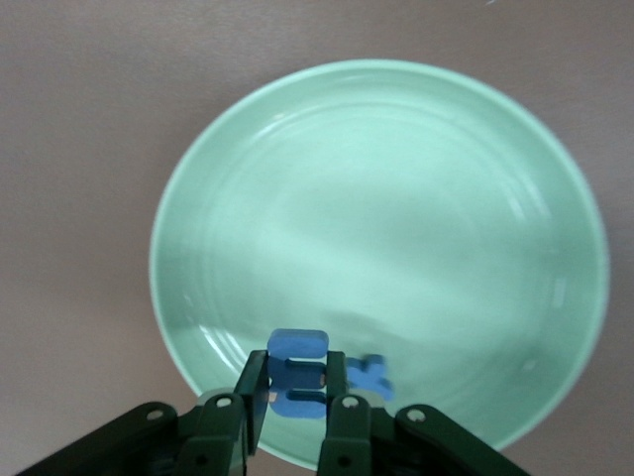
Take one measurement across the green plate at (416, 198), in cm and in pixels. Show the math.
Real span ≈ 19.1 cm
Opposite edges: (160, 202), (608, 284)
Apparent span = sqrt((608 - 160)^2 + (284 - 202)^2) = 455 px
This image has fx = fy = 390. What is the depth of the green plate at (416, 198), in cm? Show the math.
Depth = focal length * real span / apparent span = 390 * 19.1 / 455 = 16.4 cm
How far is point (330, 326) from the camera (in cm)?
20.1
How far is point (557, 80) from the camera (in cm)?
16.2
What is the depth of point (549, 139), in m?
0.144
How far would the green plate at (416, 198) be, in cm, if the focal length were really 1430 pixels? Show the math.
Depth = focal length * real span / apparent span = 1430 * 19.1 / 455 = 60.0 cm
